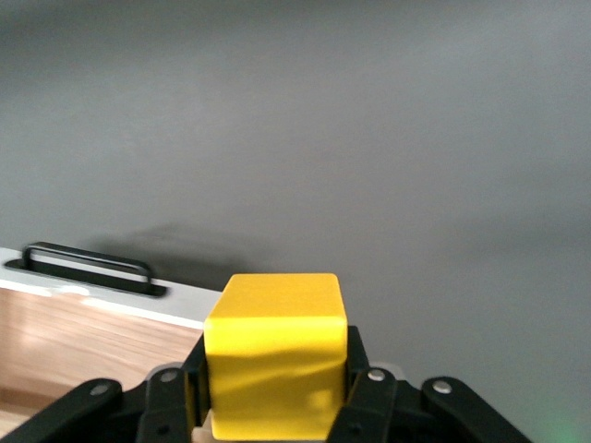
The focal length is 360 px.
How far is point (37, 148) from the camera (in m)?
0.533
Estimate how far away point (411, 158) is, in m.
0.478
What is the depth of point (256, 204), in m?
0.519
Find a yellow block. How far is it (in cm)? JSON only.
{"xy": [275, 331], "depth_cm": 12.0}
